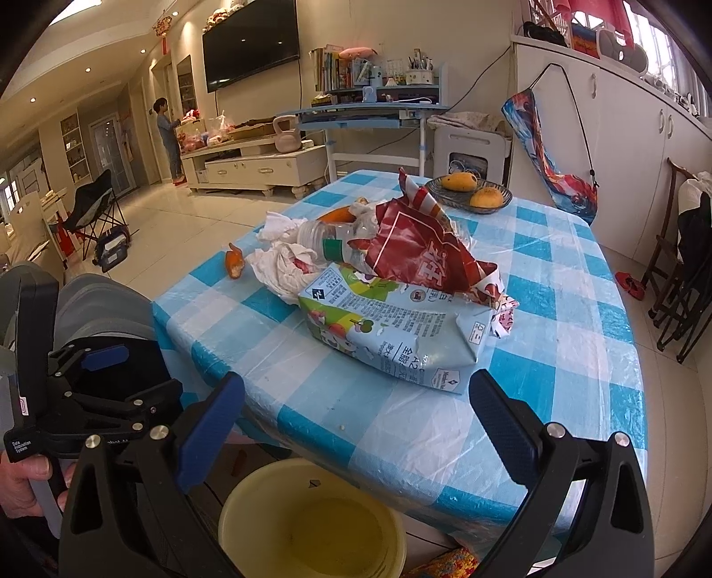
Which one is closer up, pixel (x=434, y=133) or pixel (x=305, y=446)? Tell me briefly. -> Comparing pixel (x=434, y=133) with pixel (x=305, y=446), the nearer to the camera is pixel (x=305, y=446).
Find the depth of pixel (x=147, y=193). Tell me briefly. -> Pixel (x=147, y=193) has a depth from the camera of 293.0 cm.
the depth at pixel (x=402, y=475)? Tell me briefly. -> In this image, the depth of pixel (x=402, y=475) is roughly 12.4 cm.
